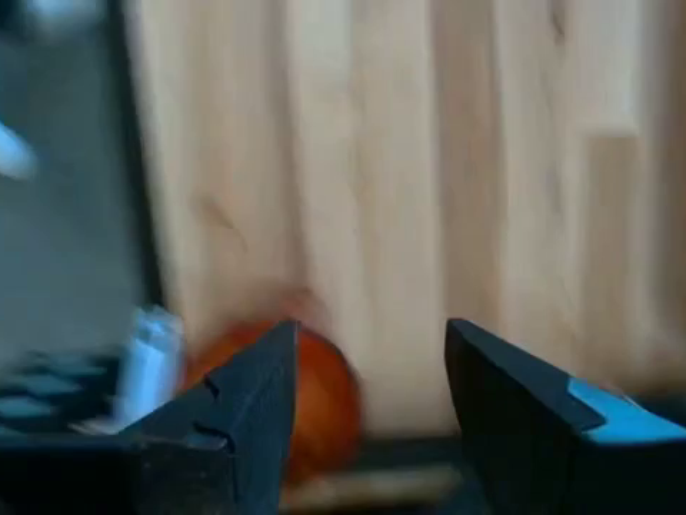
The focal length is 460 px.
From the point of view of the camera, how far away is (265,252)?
307mm

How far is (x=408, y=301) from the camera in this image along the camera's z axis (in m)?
0.32

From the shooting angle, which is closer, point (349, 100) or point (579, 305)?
point (349, 100)

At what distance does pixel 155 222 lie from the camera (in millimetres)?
299

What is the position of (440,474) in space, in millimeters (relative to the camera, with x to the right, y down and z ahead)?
(67, 149, 320)

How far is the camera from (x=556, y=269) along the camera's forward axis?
321 mm

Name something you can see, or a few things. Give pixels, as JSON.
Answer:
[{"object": "red-orange cup", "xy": [327, 394]}]

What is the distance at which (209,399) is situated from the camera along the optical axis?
0.216 feet

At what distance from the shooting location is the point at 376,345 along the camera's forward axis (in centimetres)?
32.3

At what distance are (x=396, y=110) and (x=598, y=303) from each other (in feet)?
0.63

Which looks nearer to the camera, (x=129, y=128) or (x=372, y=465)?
(x=129, y=128)

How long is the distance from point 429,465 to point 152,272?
23.1 centimetres

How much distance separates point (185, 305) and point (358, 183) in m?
0.14

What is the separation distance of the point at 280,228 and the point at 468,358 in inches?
8.92

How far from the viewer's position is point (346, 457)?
0.32 metres

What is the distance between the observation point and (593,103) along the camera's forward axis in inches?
11.87

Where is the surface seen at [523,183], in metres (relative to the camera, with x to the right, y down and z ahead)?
(0.119, -0.048, 0.309)
